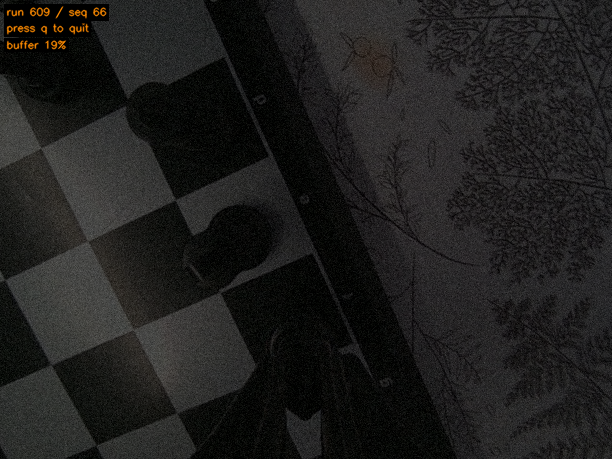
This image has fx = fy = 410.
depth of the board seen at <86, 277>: 12.9 cm
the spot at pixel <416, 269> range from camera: 14.1 cm
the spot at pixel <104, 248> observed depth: 12.7 cm
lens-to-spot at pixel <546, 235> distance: 13.8 cm
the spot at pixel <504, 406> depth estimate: 14.6 cm
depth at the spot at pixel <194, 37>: 11.8 cm
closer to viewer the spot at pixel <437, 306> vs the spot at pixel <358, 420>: the spot at pixel <358, 420>
